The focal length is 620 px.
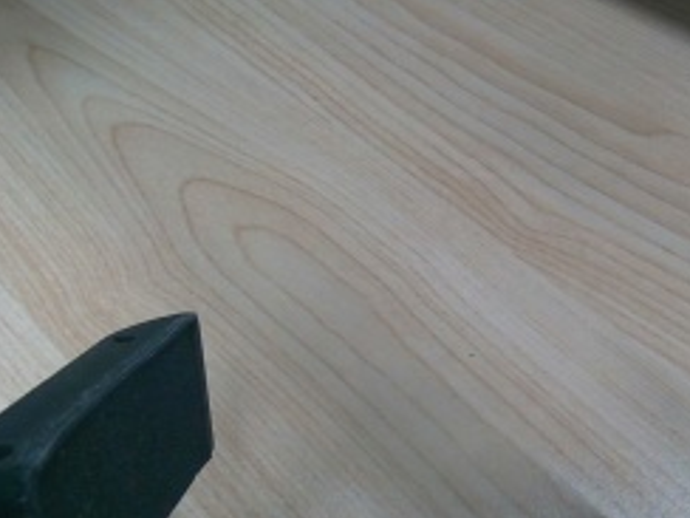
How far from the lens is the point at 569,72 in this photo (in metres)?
0.262

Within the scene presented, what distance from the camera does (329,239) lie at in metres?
0.197

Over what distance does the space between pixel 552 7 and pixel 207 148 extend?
18.8cm

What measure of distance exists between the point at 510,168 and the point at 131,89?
14.1 cm

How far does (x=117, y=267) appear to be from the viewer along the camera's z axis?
0.188 metres

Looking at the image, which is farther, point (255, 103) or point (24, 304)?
point (255, 103)

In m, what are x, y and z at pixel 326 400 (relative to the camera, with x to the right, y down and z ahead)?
(-0.004, 0.037, 0.160)

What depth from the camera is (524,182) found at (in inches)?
8.47

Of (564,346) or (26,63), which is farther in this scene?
(26,63)

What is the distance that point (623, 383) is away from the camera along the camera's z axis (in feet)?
0.530

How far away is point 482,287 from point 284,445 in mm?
74

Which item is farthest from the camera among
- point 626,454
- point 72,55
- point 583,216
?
point 72,55

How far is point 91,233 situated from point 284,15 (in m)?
0.137

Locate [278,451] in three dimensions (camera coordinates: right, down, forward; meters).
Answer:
(-0.016, 0.047, 0.151)

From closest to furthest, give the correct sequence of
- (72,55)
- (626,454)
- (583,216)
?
1. (626,454)
2. (583,216)
3. (72,55)

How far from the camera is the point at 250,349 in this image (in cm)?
17.0

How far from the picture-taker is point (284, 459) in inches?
5.89

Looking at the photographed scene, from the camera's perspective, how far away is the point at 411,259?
0.191m

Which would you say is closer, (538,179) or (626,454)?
(626,454)

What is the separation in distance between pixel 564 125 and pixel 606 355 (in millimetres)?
107

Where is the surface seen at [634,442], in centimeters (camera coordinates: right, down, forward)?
(7.6, 4.9, 15.0)

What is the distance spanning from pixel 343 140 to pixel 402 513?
135 millimetres

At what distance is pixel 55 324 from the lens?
0.175m
